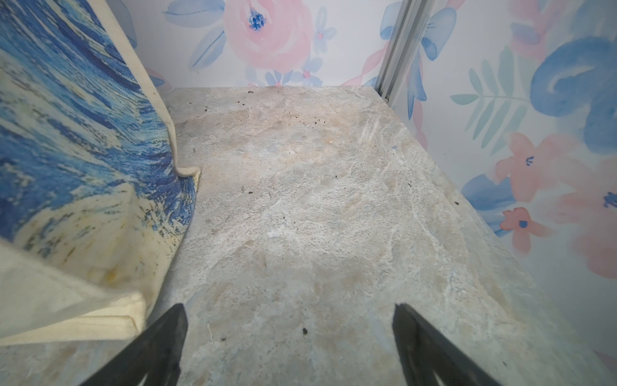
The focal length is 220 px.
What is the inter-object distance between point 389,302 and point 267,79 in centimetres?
38.8

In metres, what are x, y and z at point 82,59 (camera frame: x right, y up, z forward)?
(-0.135, 0.079, 0.137)

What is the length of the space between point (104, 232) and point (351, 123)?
31.8 cm

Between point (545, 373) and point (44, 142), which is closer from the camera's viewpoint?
point (44, 142)

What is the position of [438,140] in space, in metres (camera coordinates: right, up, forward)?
(0.241, 0.082, 0.361)

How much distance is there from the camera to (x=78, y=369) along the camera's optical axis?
5.39 inches

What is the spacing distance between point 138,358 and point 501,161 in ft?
1.247

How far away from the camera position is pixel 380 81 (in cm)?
45.2

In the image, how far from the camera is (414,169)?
11.21 inches

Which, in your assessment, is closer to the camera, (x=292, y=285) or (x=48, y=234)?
(x=48, y=234)

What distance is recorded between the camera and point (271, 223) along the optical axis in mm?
214

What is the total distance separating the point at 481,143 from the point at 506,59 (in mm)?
93

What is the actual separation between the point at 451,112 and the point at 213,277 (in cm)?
38.9

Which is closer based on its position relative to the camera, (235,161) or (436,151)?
(235,161)

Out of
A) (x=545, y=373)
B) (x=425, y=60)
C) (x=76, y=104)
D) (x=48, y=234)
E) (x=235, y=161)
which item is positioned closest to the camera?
(x=48, y=234)

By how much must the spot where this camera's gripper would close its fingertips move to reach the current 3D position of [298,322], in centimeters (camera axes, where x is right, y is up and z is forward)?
(0.2, -4.0, 6.8)

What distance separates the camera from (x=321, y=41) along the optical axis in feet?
1.264

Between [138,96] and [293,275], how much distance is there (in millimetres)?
190

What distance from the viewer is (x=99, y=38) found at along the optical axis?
0.152 meters

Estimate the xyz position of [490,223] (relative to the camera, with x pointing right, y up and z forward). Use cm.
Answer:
(26.4, -3.8, 29.1)

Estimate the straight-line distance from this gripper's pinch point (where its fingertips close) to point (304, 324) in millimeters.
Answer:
80

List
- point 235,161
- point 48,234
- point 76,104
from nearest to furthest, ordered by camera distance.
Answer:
point 48,234 → point 76,104 → point 235,161

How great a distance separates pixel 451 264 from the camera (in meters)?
0.203

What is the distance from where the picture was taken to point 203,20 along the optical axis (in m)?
0.333

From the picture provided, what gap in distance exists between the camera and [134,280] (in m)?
0.146

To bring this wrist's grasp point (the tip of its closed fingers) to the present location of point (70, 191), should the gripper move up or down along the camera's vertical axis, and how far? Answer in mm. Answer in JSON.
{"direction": "up", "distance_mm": 52}

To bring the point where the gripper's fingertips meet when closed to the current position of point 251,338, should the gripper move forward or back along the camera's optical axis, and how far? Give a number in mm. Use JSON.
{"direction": "forward", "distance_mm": 60}
